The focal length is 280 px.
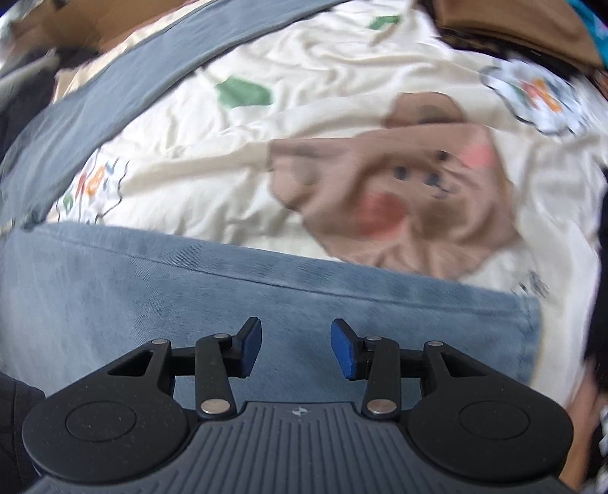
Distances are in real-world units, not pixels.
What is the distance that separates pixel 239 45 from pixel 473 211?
1.044ft

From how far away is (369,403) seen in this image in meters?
0.06

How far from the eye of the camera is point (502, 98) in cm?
21.5

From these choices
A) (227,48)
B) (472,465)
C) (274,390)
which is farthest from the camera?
(227,48)

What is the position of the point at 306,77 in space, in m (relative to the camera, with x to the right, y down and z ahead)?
(0.000, -0.192, 0.254)

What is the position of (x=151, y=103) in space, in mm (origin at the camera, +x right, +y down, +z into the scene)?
(-178, -182, 255)

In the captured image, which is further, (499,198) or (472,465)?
(499,198)

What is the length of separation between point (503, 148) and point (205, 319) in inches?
11.94

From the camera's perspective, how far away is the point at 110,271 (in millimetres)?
205

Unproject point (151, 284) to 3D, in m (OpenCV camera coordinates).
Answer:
(-0.122, 0.018, 0.202)

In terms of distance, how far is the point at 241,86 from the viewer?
25.2 cm

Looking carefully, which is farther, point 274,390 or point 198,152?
point 198,152

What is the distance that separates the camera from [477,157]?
208 mm

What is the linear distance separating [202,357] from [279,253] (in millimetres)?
131

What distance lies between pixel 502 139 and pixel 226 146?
26.3 cm

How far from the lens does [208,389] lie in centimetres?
6.3

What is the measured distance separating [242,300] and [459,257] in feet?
0.53

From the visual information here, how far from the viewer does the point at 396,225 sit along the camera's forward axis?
0.20 metres

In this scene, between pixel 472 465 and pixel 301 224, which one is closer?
pixel 472 465

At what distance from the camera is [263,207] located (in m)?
0.23

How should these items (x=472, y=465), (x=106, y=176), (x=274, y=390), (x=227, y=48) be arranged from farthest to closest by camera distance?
(x=227, y=48) → (x=106, y=176) → (x=274, y=390) → (x=472, y=465)

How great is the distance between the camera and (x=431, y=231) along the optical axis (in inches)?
7.80

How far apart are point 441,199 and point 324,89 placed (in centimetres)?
16.1
